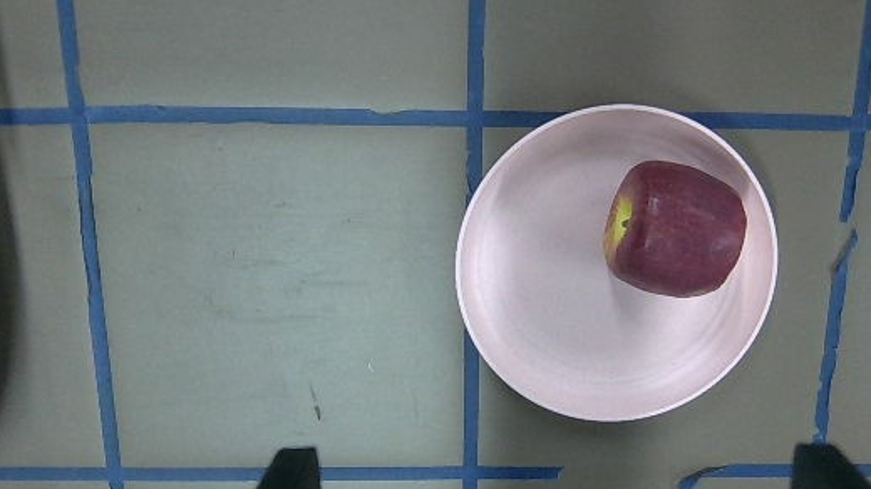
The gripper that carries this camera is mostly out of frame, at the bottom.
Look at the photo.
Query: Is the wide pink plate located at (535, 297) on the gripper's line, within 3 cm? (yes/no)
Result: No.
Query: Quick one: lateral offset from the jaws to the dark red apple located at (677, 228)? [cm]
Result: 7.8 right
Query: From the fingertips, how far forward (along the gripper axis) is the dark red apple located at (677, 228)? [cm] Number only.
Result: 26.7
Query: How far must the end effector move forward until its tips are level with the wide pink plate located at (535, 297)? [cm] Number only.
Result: 34.0
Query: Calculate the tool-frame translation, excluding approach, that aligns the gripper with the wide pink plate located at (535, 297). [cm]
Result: 0.5 right and 4.6 down
